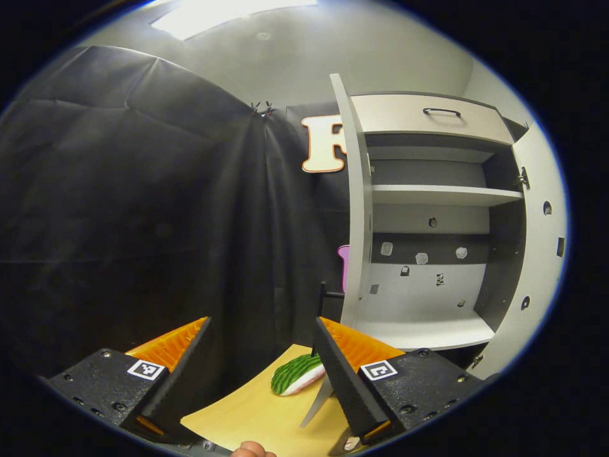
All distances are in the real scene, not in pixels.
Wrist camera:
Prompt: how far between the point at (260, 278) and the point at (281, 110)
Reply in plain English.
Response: 0.941 meters

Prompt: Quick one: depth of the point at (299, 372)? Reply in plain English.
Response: Roughly 0.564 meters.

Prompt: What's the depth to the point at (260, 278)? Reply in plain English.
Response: 0.814 meters or so.

